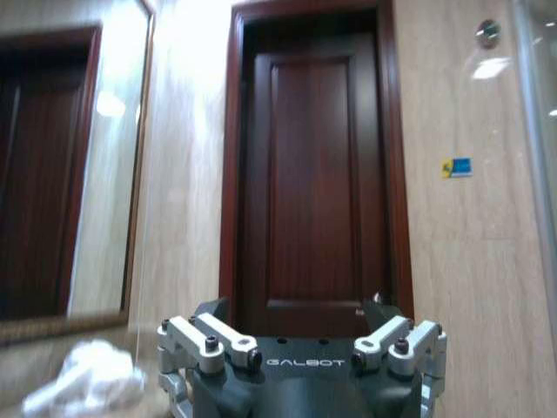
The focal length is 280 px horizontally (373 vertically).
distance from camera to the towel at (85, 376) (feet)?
2.5 ft
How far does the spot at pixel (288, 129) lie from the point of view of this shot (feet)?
4.5 ft
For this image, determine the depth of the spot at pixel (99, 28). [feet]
4.8 ft
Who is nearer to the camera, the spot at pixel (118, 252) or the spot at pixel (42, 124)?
the spot at pixel (118, 252)
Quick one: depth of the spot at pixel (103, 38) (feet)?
4.8 ft
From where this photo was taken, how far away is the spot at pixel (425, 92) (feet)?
4.0 ft
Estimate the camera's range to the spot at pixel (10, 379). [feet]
2.3 ft
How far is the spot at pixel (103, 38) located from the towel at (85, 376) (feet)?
4.2 ft
